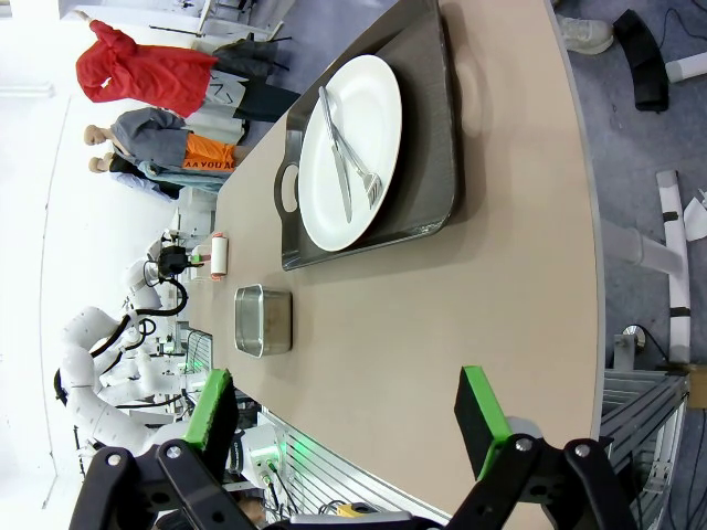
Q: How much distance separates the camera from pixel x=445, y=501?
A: 34 cm.
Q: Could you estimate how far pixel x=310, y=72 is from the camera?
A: 264 cm.
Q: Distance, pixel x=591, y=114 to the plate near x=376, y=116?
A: 99 cm.
